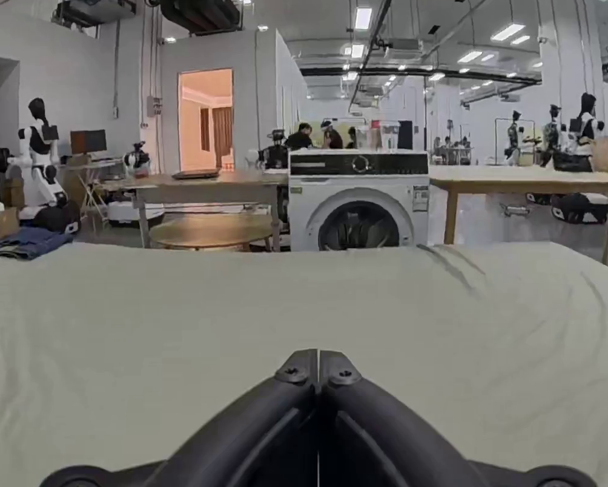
Operator: Range to the surface at 398,311? Report lengths in metres. Format: JSON
Robot: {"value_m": 0.62}
Operator: What's the camera depth reading for the surface at 295,28? Report lengths in metres. Format: JSON
Robot: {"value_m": 7.64}
Operator: Guess how far the surface at 185,109 is from the lens. Report lengths in metres. Format: JSON
Robot: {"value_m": 6.35}
Operator: depth from camera for the surface at 270,226
Report lengths in metres. Format: JSON
Robot: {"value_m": 1.90}
